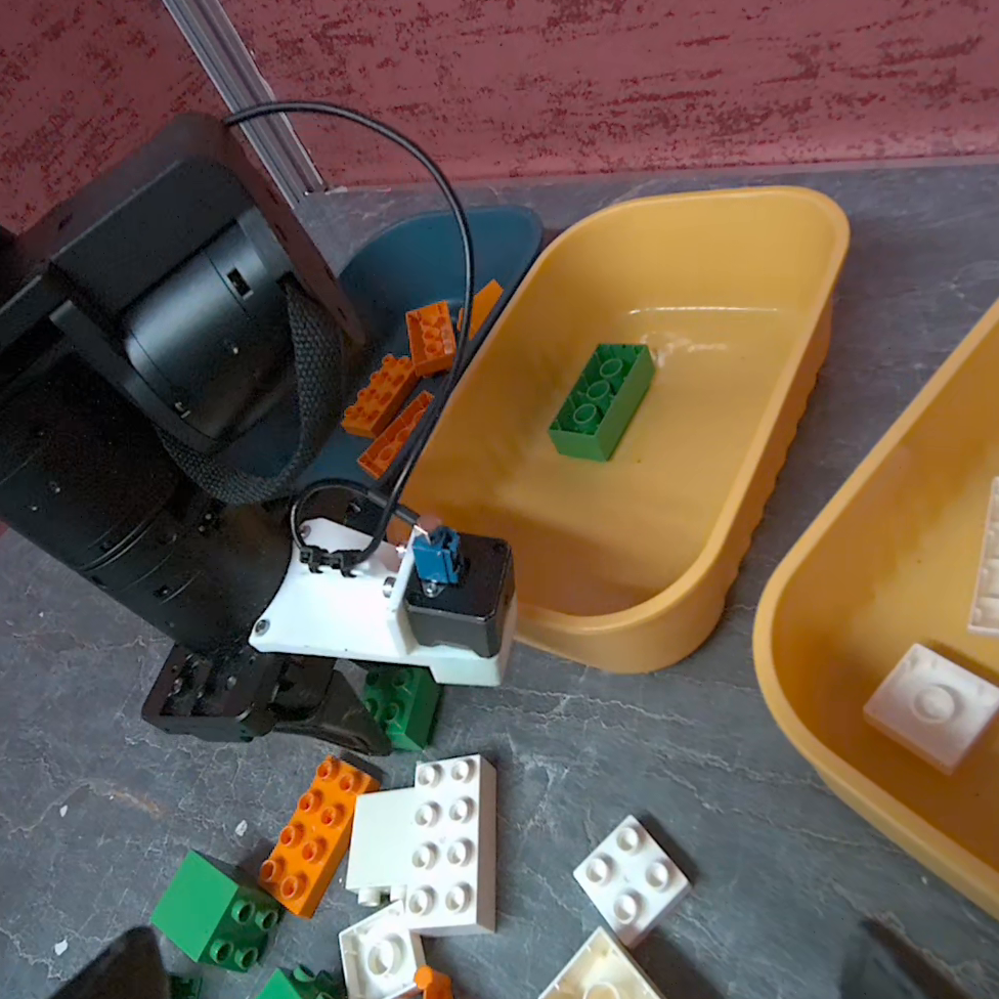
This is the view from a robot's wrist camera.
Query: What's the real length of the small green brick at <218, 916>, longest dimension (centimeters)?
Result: 5.0
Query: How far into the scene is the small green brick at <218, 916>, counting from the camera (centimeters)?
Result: 29.7
